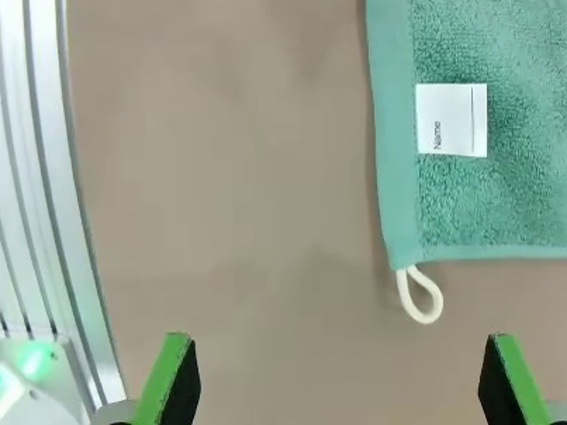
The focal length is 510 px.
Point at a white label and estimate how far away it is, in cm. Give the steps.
Location: (452, 110)
Opposite edges: (450, 85), (450, 154)
Size in the image = 154 - 85 = 69 px
True size: about 3.1 cm
Depth = focal length * true size / size in the image = 510 * 3.1 / 69 = 22.9 cm
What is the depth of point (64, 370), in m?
0.42
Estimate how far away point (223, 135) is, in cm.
22.0
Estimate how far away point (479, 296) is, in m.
0.25
